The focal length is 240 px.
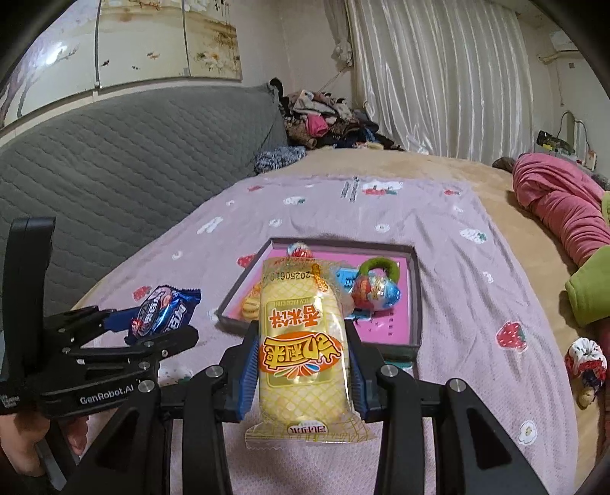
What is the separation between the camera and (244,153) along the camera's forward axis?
116.5cm

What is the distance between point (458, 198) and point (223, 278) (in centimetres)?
74.5

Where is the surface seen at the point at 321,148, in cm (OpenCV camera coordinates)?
(13.9, -89.5, 162.0)

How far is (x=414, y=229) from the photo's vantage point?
500mm

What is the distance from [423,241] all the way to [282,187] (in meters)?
0.56

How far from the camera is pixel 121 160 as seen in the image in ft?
1.81

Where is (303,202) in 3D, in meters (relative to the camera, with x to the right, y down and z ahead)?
(0.002, -0.194, 0.699)

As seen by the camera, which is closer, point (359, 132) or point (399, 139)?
point (359, 132)

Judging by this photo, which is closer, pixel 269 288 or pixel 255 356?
pixel 255 356

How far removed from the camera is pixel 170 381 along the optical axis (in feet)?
0.89

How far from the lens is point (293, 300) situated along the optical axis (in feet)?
0.36

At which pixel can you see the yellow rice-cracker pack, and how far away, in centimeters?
[303,357], 9.2 centimeters

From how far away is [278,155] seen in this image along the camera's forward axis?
1.24m

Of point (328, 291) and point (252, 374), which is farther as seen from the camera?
point (328, 291)

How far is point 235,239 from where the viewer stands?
1.895 feet

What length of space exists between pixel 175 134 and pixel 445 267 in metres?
1.03

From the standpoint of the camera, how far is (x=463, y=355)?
0.24 m

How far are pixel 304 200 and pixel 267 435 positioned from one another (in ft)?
2.29
